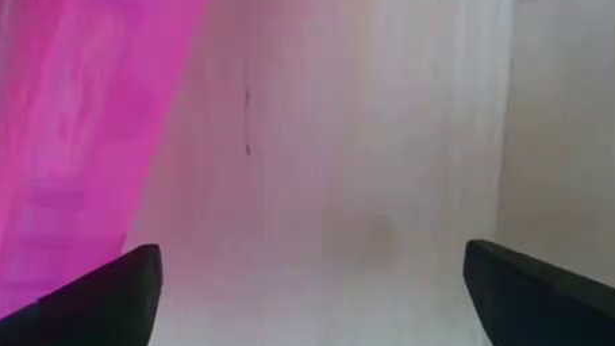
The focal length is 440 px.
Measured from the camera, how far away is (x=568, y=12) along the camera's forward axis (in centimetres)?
11.3

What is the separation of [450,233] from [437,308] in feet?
0.072

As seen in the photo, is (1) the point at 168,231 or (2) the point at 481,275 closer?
(2) the point at 481,275

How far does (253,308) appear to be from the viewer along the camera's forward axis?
140mm

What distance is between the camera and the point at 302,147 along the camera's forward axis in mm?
133

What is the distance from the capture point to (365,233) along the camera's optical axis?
0.129 m

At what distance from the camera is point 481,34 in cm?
11.9

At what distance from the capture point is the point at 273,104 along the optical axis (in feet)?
0.443

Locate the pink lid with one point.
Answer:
[49, 139]

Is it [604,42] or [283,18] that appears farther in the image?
[283,18]

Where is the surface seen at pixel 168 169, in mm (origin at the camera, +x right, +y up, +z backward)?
(-48, 1, -147)

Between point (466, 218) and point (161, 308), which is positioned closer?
point (466, 218)

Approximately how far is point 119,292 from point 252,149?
68 mm

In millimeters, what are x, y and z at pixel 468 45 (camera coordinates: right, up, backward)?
(42, 34, -120)

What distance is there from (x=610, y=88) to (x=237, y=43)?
101 millimetres

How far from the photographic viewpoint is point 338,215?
13.1 centimetres

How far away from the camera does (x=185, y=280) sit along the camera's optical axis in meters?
0.145

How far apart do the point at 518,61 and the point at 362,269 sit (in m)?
0.070
